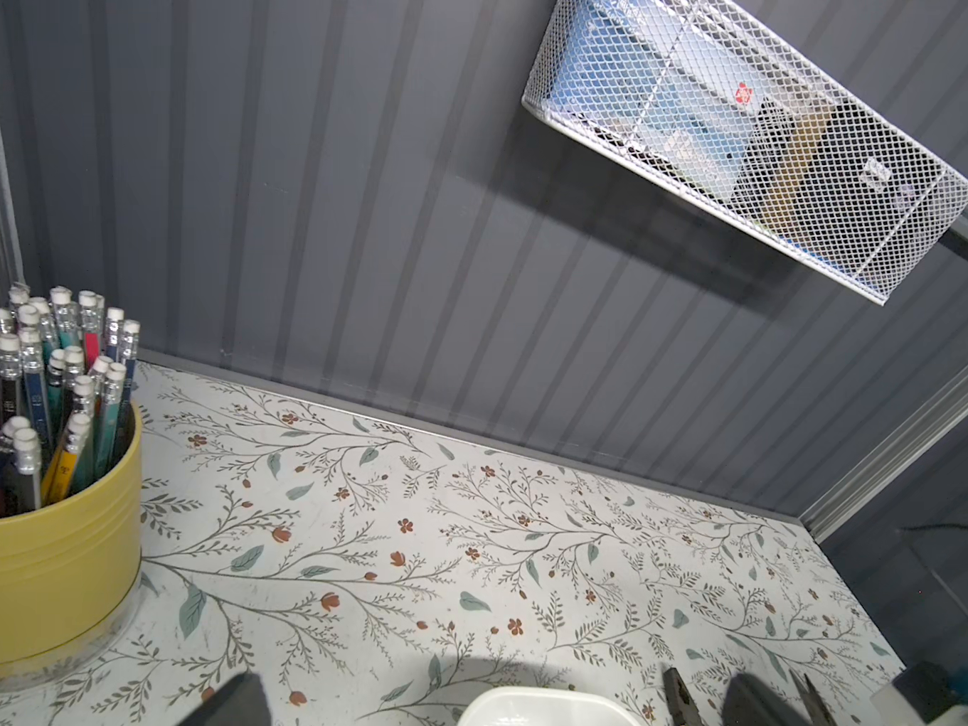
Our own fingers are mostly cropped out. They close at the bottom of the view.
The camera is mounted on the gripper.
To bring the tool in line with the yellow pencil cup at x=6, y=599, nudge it left.
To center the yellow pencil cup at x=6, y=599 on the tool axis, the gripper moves 23.2 cm left and 8.5 cm down.
